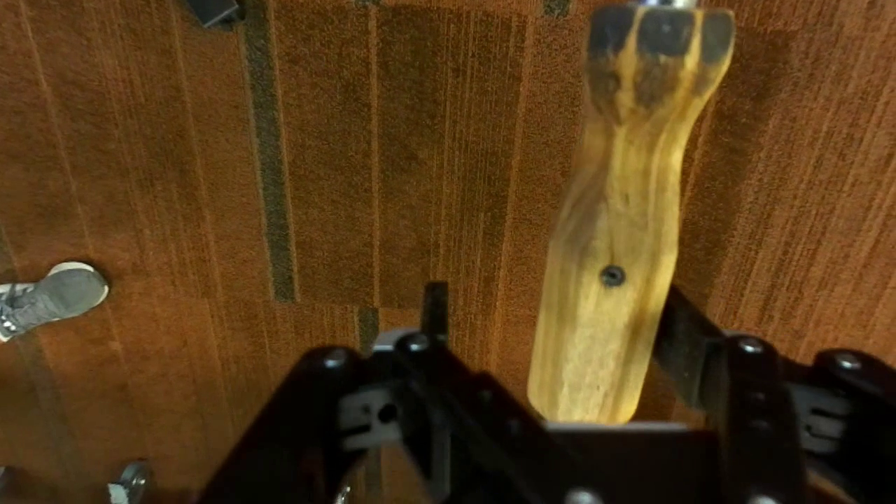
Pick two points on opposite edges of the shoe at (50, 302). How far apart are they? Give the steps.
Physical size ≈ 9.6 cm
Opposite edges: (42, 279), (57, 321)
Size in the image = √((57 - 42)² + (321 - 279)²) = 45 px
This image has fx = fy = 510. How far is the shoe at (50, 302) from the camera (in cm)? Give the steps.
Depth = focal length · physical size / size in the image = 510 · 9.6 / 45 = 108.8 cm
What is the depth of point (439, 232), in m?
1.072
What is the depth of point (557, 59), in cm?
91.4
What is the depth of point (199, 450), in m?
1.370
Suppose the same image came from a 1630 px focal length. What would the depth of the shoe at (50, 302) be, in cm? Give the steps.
Depth = focal length · physical size / size in the image = 1630 · 9.6 / 45 = 347.7 cm
